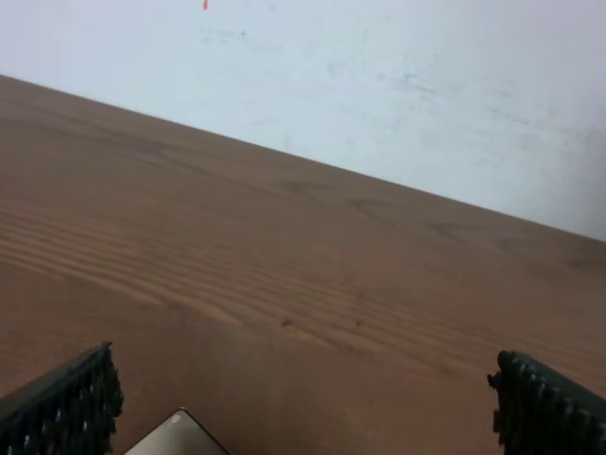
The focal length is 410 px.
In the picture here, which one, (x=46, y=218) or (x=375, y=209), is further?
(x=375, y=209)

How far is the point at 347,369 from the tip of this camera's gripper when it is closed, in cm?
22.4

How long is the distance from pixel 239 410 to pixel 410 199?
41.1 centimetres

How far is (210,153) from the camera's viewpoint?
0.55 meters

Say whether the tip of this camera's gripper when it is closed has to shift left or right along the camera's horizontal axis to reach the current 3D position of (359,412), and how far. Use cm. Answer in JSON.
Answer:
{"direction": "right", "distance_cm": 3.6}

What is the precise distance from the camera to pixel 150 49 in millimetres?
556

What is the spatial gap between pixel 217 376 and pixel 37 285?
15.0cm

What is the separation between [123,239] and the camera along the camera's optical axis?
1.200ft

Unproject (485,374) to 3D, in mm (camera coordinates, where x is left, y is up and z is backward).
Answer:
(-151, -122, -333)

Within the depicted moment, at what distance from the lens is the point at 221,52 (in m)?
0.55

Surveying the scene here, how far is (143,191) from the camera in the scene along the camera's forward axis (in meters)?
0.44

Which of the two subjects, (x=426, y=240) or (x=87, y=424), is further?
(x=426, y=240)

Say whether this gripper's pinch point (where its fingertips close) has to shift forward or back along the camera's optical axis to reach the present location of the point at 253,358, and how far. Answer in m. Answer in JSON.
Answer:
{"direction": "forward", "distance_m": 0.199}

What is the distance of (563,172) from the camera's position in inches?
23.24

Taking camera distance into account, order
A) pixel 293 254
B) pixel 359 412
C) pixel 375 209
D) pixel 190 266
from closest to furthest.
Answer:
pixel 359 412 → pixel 190 266 → pixel 293 254 → pixel 375 209

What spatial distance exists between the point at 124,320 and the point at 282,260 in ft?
0.49

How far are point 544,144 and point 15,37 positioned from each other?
0.75 metres

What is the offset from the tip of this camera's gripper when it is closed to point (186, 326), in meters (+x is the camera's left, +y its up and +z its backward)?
(0.088, -0.039, -0.208)

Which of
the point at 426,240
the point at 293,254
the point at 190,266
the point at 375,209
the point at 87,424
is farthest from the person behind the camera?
the point at 375,209

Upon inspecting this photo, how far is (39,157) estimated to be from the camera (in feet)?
1.44

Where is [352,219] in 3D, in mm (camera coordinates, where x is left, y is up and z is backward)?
(-61, 10, -496)

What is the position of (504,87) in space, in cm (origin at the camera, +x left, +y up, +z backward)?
(-27.2, 18.8, -54.2)

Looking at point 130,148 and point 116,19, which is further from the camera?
point 116,19

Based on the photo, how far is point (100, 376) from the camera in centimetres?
9.1

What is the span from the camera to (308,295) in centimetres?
36.3

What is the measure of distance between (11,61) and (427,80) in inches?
22.52

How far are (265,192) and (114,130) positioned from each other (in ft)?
0.70
